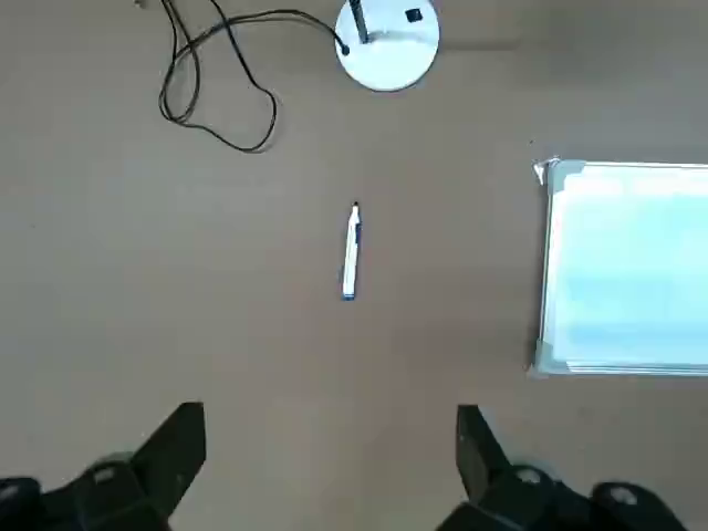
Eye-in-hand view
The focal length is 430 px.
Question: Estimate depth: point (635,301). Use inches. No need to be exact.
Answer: roughly 23 inches

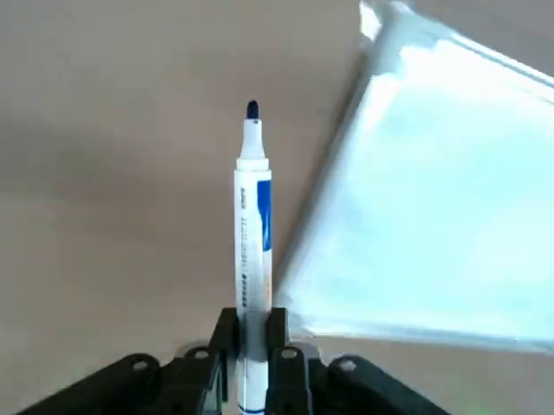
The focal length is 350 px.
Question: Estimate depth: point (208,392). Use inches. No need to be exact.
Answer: roughly 4 inches

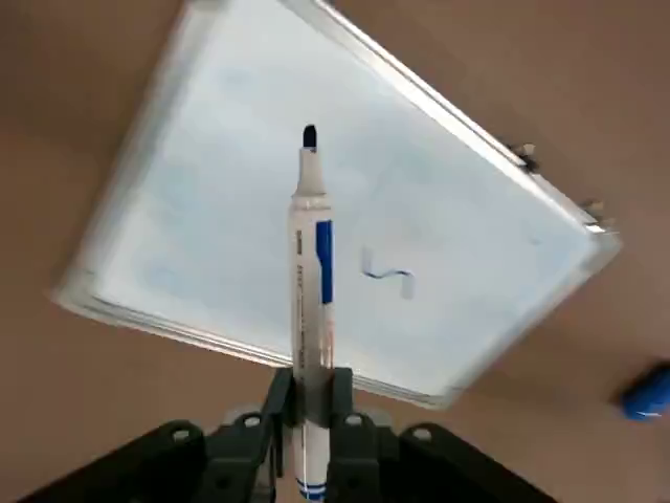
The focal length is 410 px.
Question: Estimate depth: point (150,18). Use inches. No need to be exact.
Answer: roughly 9 inches

